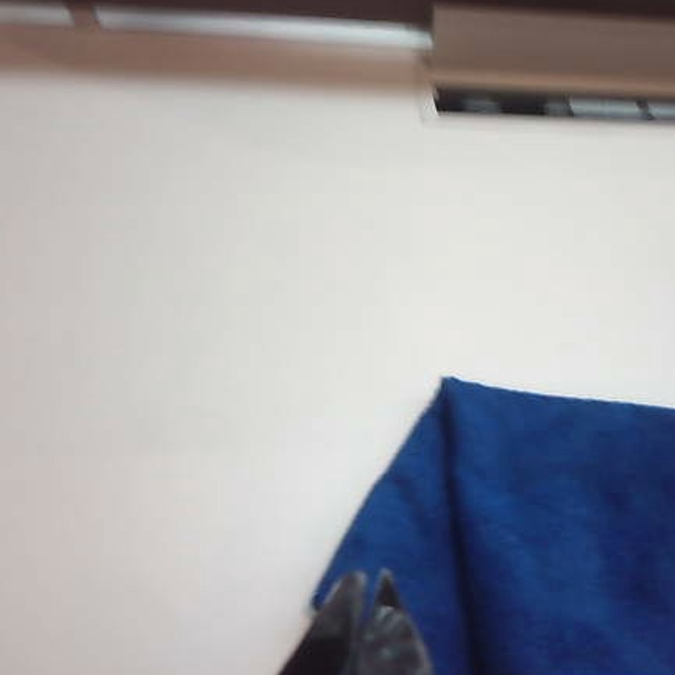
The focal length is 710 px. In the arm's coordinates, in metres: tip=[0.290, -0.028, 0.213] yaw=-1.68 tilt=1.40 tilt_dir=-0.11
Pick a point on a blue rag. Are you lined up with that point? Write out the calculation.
Blue rag: at (574, 544)
Going straight down, the gripper lands: below the image
Offset right in the image ≈ 0.078 m
Offset up in the image ≈ 0.125 m
Image right, in the arm's axes = (cos(yaw), sin(yaw)) = (cos(-1.68), sin(-1.68)) = (-0.109, -0.994)
Image up, in the arm's axes = (-sin(yaw), cos(yaw)) = (0.994, -0.109)
Move = offset right * image right + offset up * image up = 0.078 * (-0.109, -0.994) + 0.125 * (0.994, -0.109) = (0.116, -0.091) m
Goal = tip + move = (0.290, -0.028) + (0.116, -0.091) = (0.406, -0.119) m
Distance to move = sqrt(0.116^2 + (-0.091)^2) = 0.147 m
Lined up (within 0.02 m)? 0.147 >= 0.02, so no
